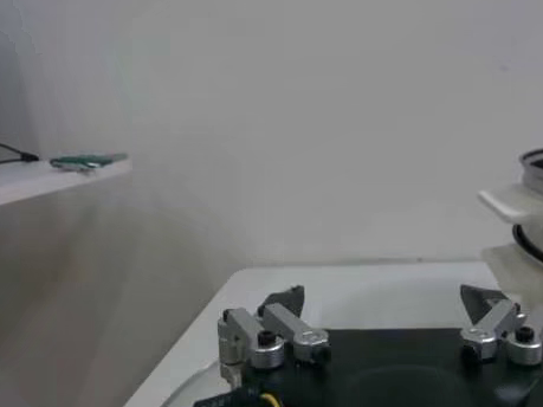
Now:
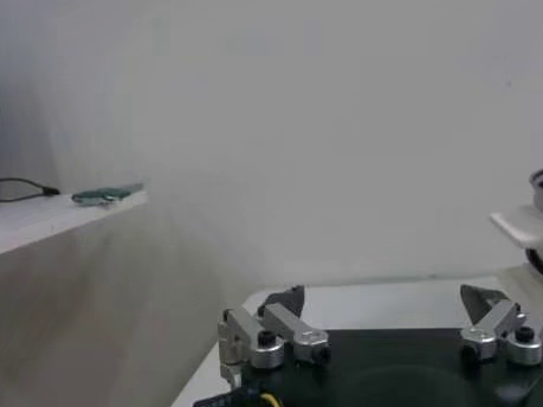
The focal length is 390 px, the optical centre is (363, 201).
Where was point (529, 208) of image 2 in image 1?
[517, 186]
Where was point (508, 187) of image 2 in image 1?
[498, 172]
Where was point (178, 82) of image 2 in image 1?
[166, 50]
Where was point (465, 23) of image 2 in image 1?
[463, 2]
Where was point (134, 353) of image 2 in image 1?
[115, 326]
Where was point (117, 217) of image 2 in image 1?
[99, 184]
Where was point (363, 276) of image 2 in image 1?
[350, 256]
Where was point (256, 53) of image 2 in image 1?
[247, 24]
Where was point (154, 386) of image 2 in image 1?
[135, 360]
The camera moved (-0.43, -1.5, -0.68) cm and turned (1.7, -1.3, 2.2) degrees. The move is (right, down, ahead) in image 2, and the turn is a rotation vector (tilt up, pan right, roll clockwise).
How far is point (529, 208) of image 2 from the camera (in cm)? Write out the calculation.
In image 1: (517, 186)
Lens distortion: small
Without the rotation = (517, 186) rotated by (-1.7, 1.3, -2.2) degrees = (527, 191)
Shift in y = 191 − 208 = -17 px
Pixels from centre = 191 − 201 = -10 px
Depth = (focal length × move down − pixels from centre × move ahead) / shift = (390 × (-1.5) − (-10) × (-0.68)) / (-17) = (-585 − 6.8) / (-17) = -591.8 / (-17) = 34.8 cm
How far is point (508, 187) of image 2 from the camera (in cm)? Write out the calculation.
In image 1: (498, 172)
Lens distortion: small
Without the rotation = (498, 172) rotated by (-1.7, 1.3, -2.2) degrees = (507, 178)
Shift in y = 178 − 187 = -9 px, too small to triangulate
Depth ≈ 65.6 cm
